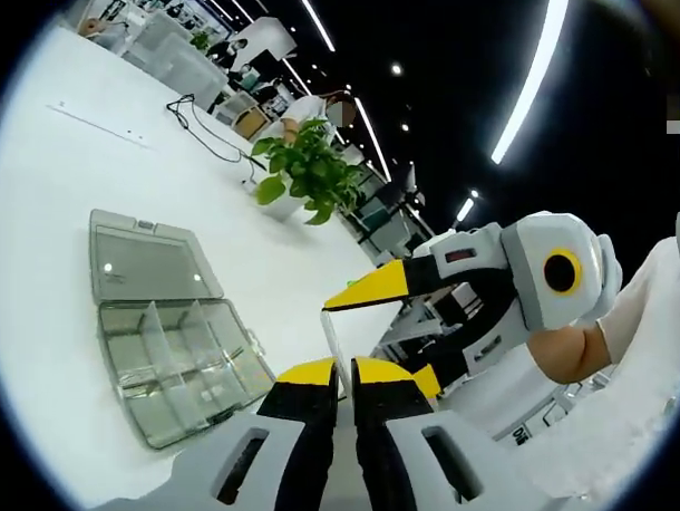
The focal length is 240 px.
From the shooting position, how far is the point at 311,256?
760 mm

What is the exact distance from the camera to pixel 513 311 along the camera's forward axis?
0.125m

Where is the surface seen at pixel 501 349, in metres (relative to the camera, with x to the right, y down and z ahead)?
(0.106, 0.063, 0.119)

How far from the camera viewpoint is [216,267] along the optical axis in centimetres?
33.3

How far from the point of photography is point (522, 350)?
1.766 meters

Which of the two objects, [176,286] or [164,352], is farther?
[176,286]

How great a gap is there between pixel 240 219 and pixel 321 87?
583.8 cm

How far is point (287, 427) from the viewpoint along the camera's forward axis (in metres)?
0.054

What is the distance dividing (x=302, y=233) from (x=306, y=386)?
0.785m

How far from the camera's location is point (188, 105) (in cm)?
66.4

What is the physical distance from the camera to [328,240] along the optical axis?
111.0cm

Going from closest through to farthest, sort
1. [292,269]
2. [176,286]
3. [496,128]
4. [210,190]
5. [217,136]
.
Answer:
[176,286] → [210,190] → [292,269] → [217,136] → [496,128]

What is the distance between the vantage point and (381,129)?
479.7 cm

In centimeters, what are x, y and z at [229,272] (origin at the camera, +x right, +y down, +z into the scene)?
(-18.0, 2.8, 35.0)

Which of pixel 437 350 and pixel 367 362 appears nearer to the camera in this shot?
pixel 367 362

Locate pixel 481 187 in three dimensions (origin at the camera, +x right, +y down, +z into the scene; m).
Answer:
(2.540, -1.215, 3.565)

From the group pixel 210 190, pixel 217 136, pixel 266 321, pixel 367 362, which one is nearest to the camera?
pixel 367 362

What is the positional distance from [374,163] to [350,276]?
17.419ft

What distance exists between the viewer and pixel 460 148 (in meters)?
3.314

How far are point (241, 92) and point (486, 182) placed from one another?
12.800 ft

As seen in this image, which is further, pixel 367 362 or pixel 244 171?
pixel 244 171

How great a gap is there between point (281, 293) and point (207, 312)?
21.8 centimetres

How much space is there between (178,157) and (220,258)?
11.45 inches
